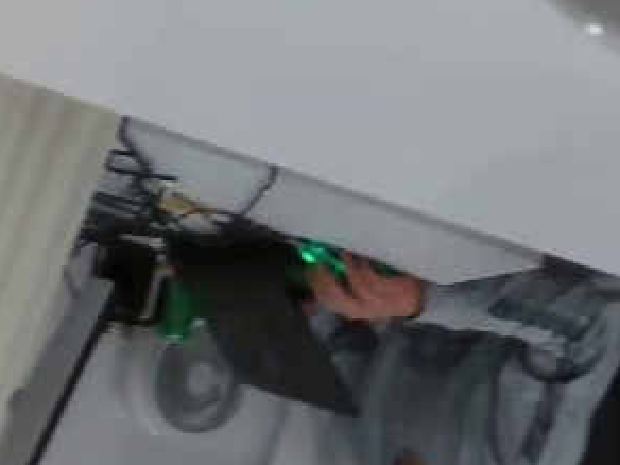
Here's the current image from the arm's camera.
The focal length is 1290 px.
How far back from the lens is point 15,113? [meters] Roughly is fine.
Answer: Looks like 0.76 meters.
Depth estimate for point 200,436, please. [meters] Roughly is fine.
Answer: It's roughly 3.02 meters from the lens.
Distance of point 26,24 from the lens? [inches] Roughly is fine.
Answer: I'd say 23 inches.
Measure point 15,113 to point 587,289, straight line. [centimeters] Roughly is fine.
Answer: It's about 111 centimeters.
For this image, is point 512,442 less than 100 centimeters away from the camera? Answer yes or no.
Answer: No.
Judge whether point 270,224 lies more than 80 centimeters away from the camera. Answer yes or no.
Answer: Yes.
